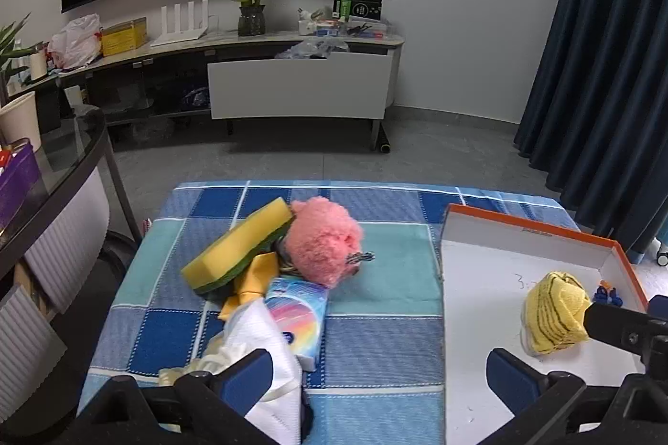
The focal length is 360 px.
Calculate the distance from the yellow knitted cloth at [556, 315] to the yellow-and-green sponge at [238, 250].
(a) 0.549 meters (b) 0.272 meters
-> (b) 0.272 meters
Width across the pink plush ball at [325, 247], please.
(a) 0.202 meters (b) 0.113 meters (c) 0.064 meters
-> (c) 0.064 meters
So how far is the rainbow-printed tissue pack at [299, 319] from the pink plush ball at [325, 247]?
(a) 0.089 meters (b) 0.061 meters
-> (b) 0.061 meters
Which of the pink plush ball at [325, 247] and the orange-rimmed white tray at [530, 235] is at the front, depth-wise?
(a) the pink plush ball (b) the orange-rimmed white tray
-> (a) the pink plush ball
